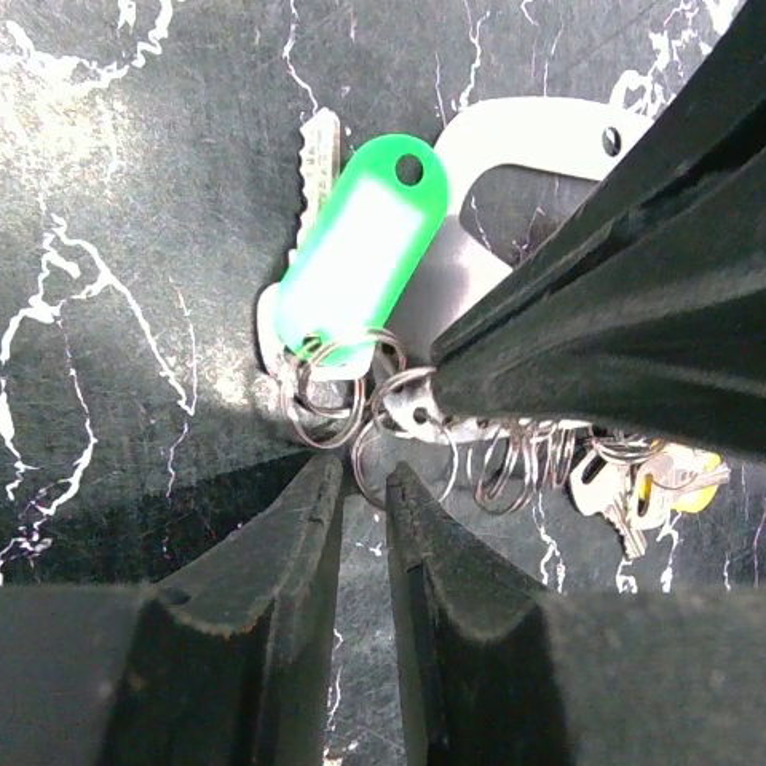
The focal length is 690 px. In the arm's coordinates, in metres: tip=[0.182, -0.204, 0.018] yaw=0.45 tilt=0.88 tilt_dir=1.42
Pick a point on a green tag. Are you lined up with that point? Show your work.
Green tag: pixel (380, 219)
Going straight down, the gripper lands at: (347, 466)
Offset right in the picture ≈ -0.001 m
Offset up in the picture ≈ 0.053 m
Picture right, in the arm's axes = (cos(yaw), sin(yaw)) = (cos(0.45), sin(0.45)) = (0.900, 0.435)
Picture up, in the arm's axes = (-sin(yaw), cos(yaw)) = (-0.435, 0.900)
Move = offset right × picture right + offset up × picture up = -0.001 × (0.900, 0.435) + 0.053 × (-0.435, 0.900) = (-0.024, 0.047) m
Target = tip + move = (0.182, -0.204) + (-0.024, 0.047) = (0.158, -0.157) m
Length of the move = √((-0.024)² + 0.047²) = 0.053 m
Lined up (within 0.02 m)? 0.053 ≥ 0.02, so no
